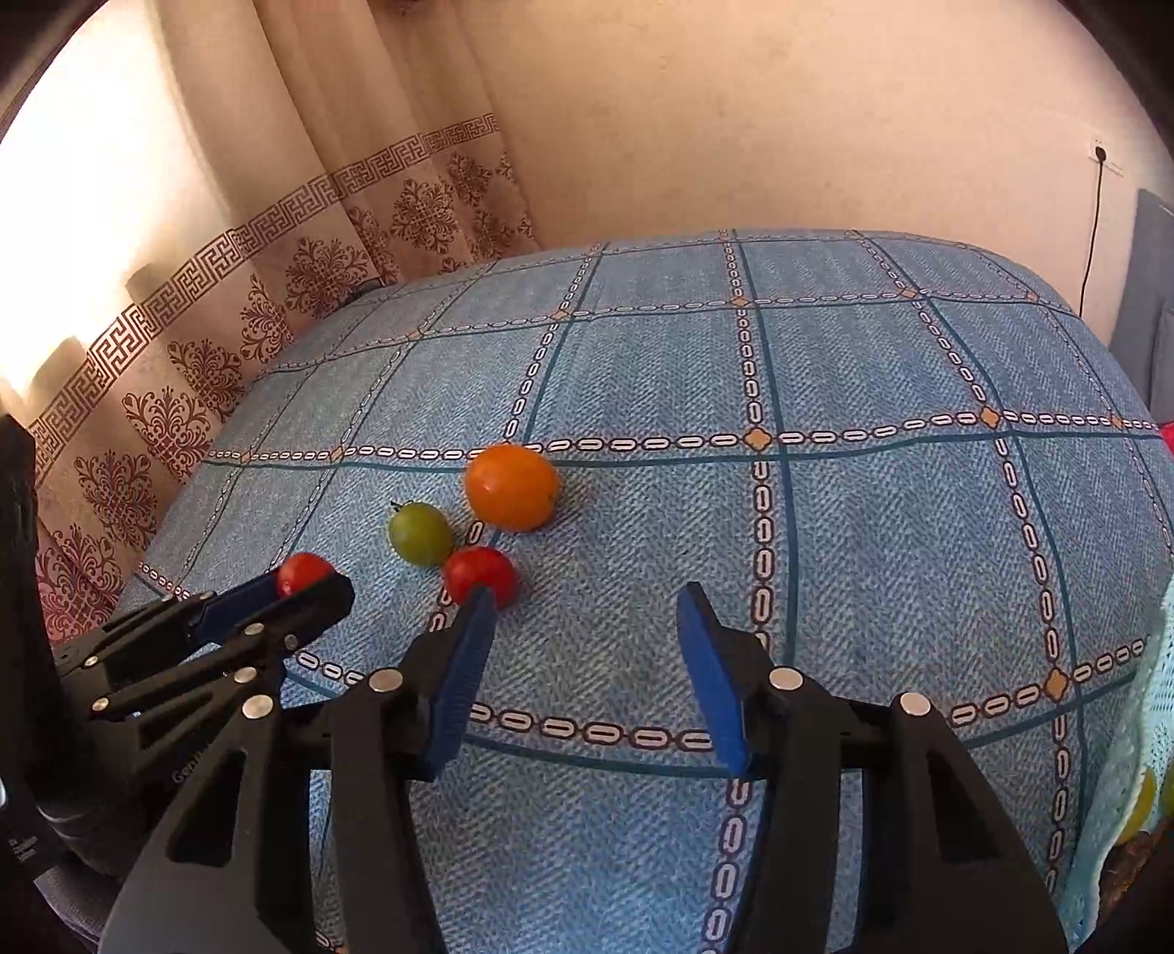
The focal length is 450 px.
The orange fruit at pixel x=511, y=485 has a width of 4.0 cm.
From the viewpoint of this photo, the orange fruit at pixel x=511, y=485 is 17.9 cm away.
